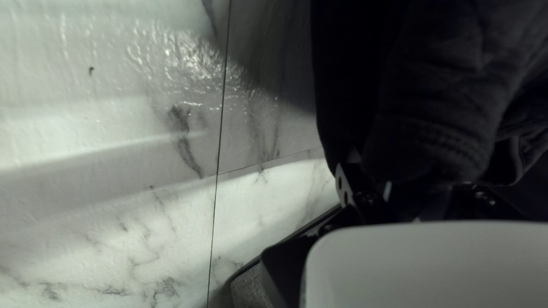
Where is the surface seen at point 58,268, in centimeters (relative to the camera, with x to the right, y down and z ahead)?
(-14.8, 8.0, 21.5)

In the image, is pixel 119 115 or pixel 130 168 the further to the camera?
pixel 130 168

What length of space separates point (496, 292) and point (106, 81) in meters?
0.164

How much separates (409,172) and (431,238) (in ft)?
0.150

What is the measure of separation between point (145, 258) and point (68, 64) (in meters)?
0.183

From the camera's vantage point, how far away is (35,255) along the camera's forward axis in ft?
0.645

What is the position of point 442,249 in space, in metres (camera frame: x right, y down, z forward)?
(0.043, 0.023, 0.072)

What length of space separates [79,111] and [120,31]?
1.80 inches

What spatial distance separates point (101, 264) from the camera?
236 mm

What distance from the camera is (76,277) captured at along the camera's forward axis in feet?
0.759

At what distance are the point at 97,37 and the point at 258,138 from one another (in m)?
0.126

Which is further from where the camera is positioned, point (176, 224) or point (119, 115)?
point (176, 224)

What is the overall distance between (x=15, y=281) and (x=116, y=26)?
0.189 metres

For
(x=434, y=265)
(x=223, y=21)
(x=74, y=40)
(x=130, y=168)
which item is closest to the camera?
(x=434, y=265)

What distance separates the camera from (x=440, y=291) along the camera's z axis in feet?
0.206

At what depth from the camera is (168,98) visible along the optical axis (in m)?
0.169

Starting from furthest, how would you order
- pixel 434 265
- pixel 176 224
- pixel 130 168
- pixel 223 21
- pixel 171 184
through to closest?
pixel 176 224 → pixel 171 184 → pixel 130 168 → pixel 223 21 → pixel 434 265

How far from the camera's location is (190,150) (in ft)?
0.666

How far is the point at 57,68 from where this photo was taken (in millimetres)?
132

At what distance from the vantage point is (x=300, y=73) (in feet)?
0.679

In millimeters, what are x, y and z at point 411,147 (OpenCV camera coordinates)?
(56, -3, 114)

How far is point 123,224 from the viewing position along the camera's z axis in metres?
0.219

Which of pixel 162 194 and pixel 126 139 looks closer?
pixel 126 139
